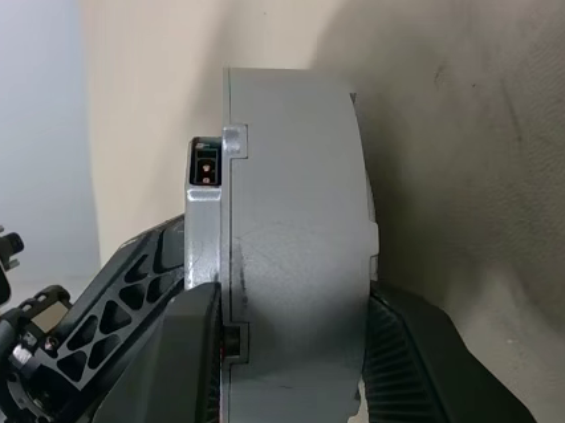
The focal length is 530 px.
From the viewpoint of this photo, the assembled motor housing seen at 292,256 is 89 mm away.
The camera is separated from the surface at 303,133 by 99 mm.
When the surface at 439,94 and the surface at 297,304 are compared by camera distance, the farther is the surface at 439,94.
